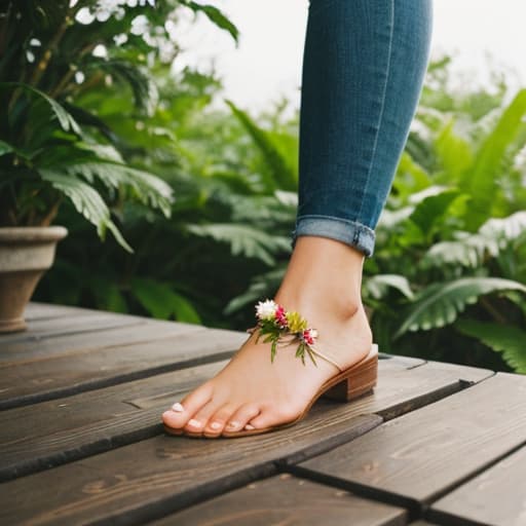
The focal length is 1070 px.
need distance the rolled jean cuff at (336, 231) to the sandal at (304, 339)
A) 0.20 meters B) 0.13 meters
=> B)
So how far away from us is the rolled jean cuff in this picture?
A) 2.64 meters B) 1.21 meters C) 5.74 meters
=> B)
Work out how long the sandal is.
A) 0.25 meters B) 0.14 meters
=> A)
